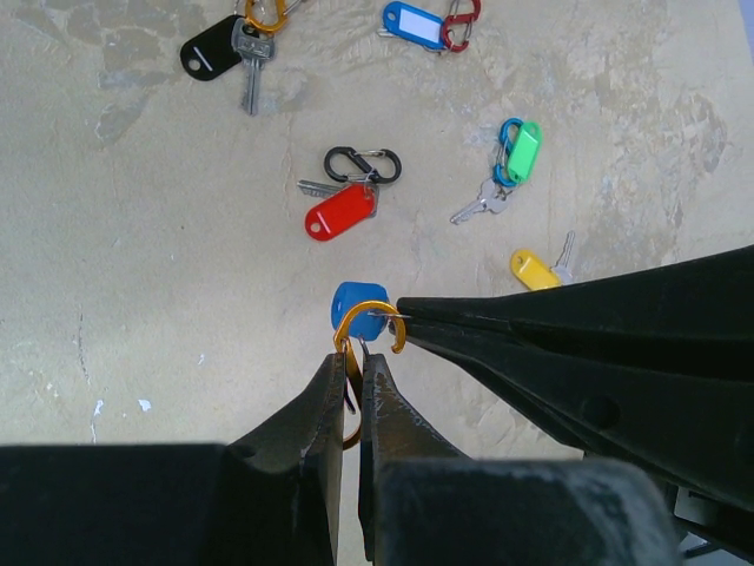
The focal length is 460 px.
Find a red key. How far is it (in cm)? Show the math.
Pixel: (351, 205)
Endpoints: (307, 232), (373, 192)
Size in pixels = sqrt((373 - 307)^2 + (232 - 192)^2) = 77 px
Actual size ≈ 4.9 cm
Distance from the camera = focal length * actual size / size in pixels = 460 * 4.9 / 77 = 29.3 cm
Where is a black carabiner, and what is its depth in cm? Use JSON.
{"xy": [370, 176], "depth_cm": 29.0}
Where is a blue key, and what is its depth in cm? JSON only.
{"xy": [404, 20], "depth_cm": 29.9}
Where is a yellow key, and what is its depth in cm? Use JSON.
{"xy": [533, 271], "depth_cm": 35.0}
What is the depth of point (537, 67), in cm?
35.0
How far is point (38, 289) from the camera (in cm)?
22.8
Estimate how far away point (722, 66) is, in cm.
44.1
